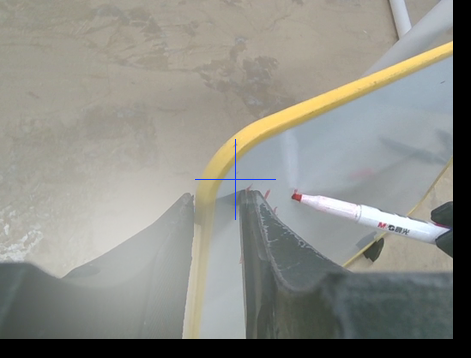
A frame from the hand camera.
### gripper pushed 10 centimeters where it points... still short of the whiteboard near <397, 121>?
no

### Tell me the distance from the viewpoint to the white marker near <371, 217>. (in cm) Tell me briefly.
It's 18.1 centimeters away.

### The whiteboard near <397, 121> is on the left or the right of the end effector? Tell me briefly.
Looks like right.

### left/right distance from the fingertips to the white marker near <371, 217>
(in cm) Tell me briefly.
For the white marker near <371, 217>: 7.1 centimeters to the right.

